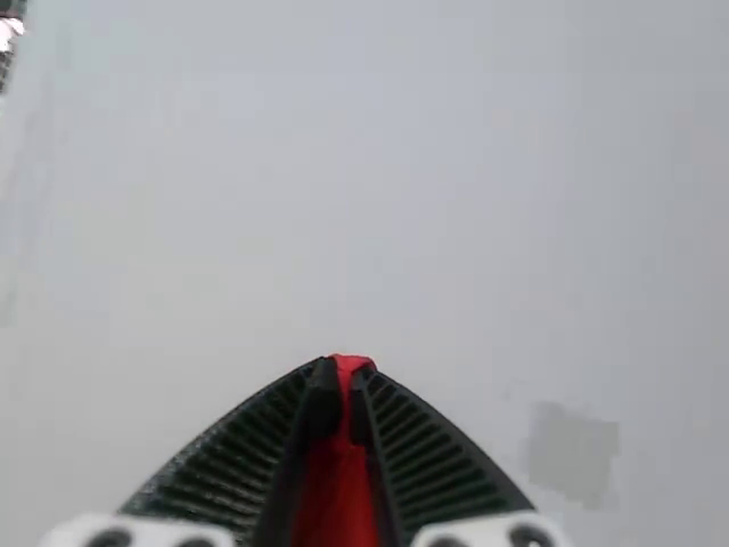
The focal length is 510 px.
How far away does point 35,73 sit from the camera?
51.7 centimetres

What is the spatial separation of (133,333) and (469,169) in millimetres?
324

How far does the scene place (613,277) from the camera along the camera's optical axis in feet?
1.273

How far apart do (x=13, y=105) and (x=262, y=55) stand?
26.3 centimetres

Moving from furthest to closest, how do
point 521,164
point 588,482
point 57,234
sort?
1. point 57,234
2. point 521,164
3. point 588,482

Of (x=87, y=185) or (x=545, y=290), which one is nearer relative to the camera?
(x=545, y=290)

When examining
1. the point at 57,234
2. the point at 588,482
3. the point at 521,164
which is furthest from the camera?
the point at 57,234

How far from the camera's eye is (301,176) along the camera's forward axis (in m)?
0.449

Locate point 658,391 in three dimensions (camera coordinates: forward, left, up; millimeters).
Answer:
(365, -198, -83)

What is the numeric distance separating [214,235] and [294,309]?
101mm

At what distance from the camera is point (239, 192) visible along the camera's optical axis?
457mm

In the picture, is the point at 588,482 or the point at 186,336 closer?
the point at 588,482

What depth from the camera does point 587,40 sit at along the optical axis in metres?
0.435

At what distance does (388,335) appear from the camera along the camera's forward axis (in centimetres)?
41.2

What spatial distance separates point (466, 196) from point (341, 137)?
122 mm

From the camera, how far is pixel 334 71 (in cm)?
46.2

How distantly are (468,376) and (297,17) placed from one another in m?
0.362

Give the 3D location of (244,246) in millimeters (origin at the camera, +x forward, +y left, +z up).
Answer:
(448, 117, 24)

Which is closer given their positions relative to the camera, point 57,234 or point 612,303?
point 612,303

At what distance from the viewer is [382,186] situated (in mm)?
434

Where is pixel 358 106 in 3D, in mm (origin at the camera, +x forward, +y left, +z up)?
(451, 18, 147)

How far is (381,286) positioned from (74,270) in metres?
0.287

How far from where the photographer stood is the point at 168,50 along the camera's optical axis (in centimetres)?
50.0
